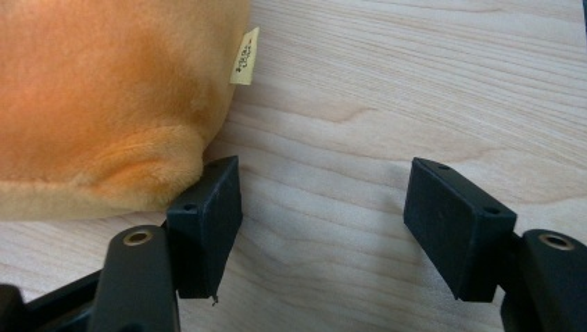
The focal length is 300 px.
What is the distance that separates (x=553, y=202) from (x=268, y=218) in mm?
105

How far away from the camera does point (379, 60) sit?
0.487 feet

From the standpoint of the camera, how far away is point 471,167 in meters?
0.118

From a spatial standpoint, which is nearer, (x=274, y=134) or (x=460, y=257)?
(x=460, y=257)

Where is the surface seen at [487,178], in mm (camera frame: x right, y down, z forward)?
(75, 5, 116)

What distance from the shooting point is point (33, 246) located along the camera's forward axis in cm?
10.5

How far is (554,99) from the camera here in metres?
0.135

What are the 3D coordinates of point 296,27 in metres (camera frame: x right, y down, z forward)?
(0.001, -0.075, 0.162)

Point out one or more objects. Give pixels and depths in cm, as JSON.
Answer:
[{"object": "small label", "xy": [244, 57], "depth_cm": 10.2}]

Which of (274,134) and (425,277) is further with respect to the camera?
(274,134)

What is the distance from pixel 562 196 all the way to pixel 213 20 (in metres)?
0.136

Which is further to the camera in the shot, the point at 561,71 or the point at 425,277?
the point at 561,71

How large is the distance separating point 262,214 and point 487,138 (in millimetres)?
98

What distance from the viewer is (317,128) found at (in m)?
0.128

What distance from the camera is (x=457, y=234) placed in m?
0.071

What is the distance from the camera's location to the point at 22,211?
69mm

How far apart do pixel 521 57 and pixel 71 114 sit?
7.30 inches

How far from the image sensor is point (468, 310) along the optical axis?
3.67 inches
